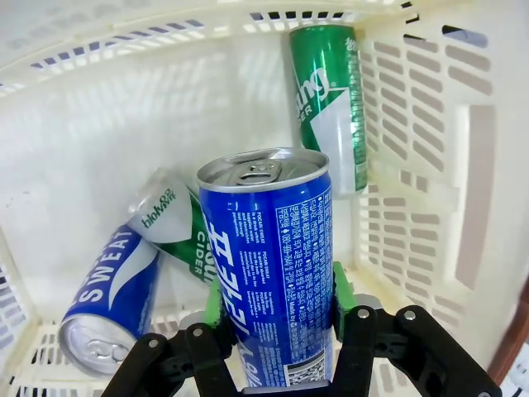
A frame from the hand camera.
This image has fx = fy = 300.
What distance is the blue can at pixel [273, 249] from the camera at (centimeters)? Round it. Approx. 10 cm
In the real world, how wide is the green can at pixel [330, 99] (centimeters)? Round it. Approx. 5 cm
how far away is the blue can at pixel [273, 249] from the green can at pixel [330, 99]
Measure in centimeters. Round it. Approx. 14 cm
How far away from the viewer does the green can at pixel [330, 99] sit (centimeters)? Round it. Approx. 20 cm
